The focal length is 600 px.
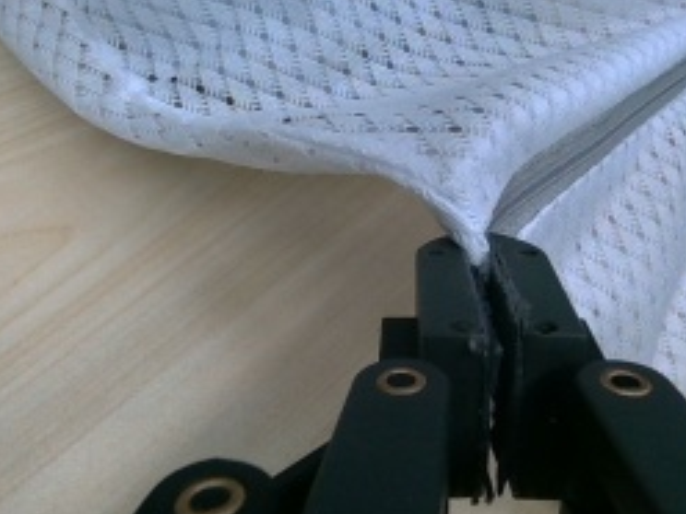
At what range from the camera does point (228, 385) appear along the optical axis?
14.6 centimetres

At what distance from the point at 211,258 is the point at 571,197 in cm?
9.4

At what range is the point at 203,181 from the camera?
18.0 cm

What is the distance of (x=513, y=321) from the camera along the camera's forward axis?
0.259 feet

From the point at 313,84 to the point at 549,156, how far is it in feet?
0.269

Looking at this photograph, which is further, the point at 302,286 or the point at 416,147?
the point at 302,286

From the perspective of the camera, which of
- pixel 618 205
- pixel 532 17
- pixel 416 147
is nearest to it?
pixel 416 147

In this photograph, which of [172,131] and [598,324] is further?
[172,131]

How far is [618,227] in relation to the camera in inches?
5.73

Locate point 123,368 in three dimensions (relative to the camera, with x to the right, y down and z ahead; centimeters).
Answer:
(-5.0, 2.6, 14.6)

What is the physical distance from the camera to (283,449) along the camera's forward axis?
0.139 metres

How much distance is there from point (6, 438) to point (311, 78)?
0.124 metres

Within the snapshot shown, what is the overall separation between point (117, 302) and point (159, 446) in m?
0.038

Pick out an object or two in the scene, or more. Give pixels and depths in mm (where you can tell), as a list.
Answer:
- zipper (612, 131): 155 mm
- mesh bag (391, 42)

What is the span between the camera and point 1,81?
0.629 ft

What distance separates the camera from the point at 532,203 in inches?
5.19

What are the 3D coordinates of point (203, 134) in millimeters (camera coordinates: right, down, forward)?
(-34, -31, 153)

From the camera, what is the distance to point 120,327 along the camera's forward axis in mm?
152
